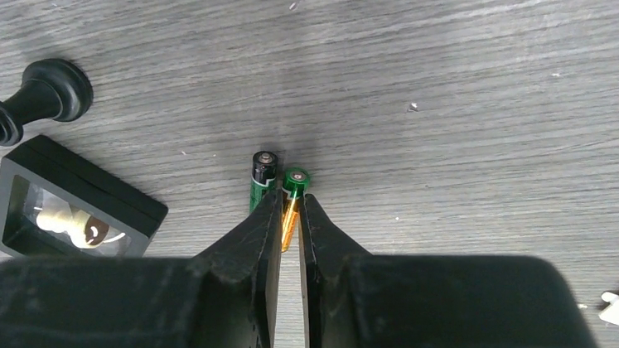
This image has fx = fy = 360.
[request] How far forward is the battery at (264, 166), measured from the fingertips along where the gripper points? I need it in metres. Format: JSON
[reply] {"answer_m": 0.007}
